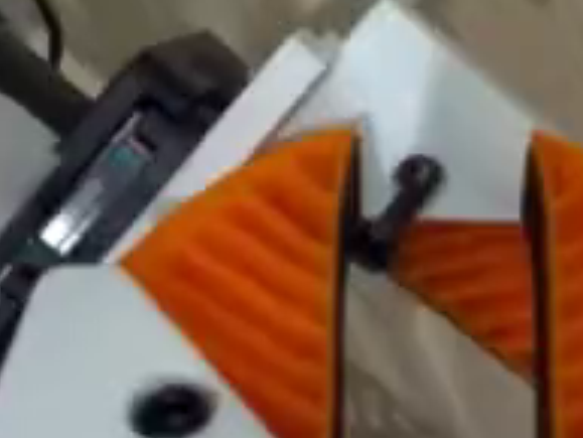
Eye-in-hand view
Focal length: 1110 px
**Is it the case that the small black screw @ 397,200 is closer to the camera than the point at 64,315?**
no

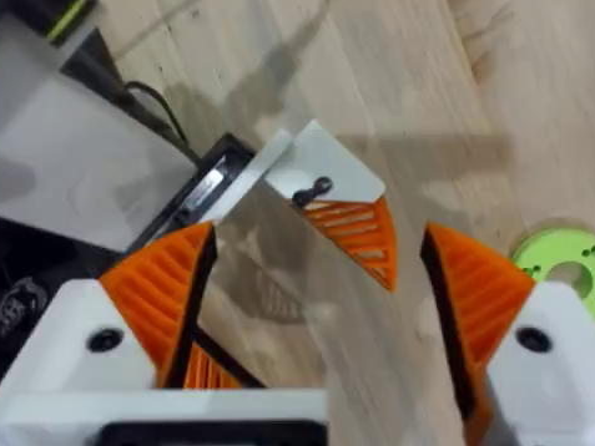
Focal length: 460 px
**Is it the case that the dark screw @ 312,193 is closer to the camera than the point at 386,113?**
yes

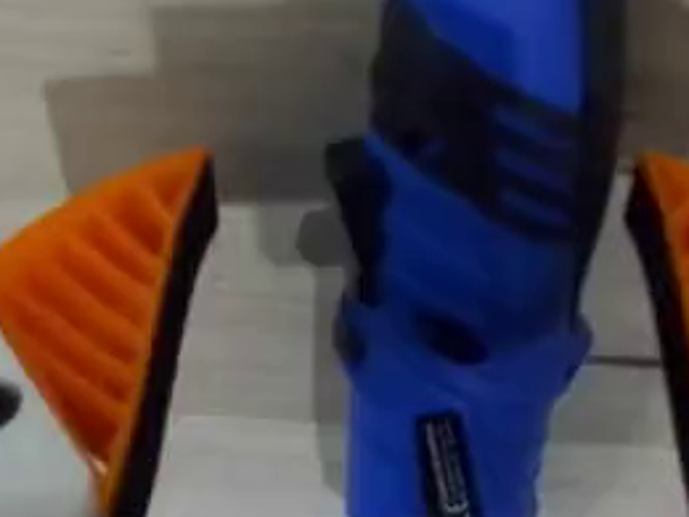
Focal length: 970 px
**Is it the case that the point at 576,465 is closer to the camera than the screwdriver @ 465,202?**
no

